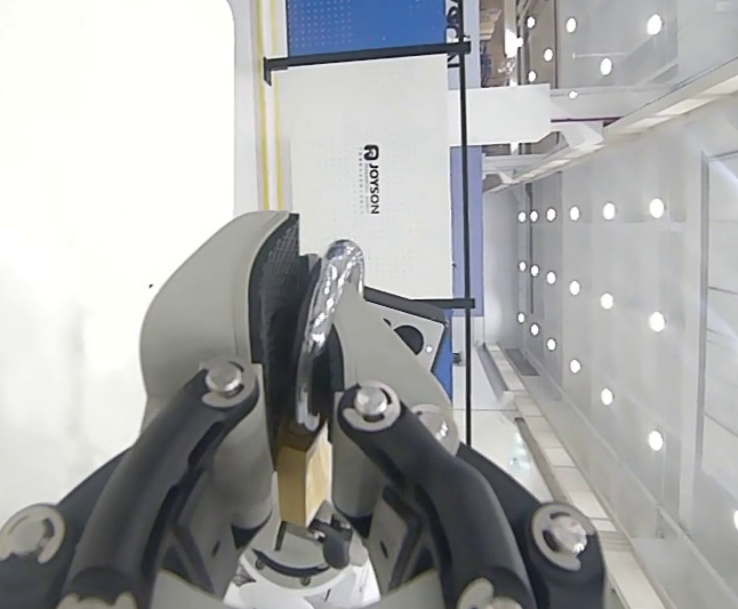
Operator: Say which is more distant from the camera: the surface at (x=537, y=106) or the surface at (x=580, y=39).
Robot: It's the surface at (x=580, y=39).
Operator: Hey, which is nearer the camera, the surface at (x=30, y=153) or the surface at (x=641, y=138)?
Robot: That would be the surface at (x=30, y=153).
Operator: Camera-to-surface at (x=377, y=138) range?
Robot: About 2.96 meters from the camera.
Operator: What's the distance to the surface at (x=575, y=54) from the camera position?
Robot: Close to 5.96 meters.
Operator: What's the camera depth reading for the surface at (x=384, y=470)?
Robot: It's roughly 0.09 meters from the lens.
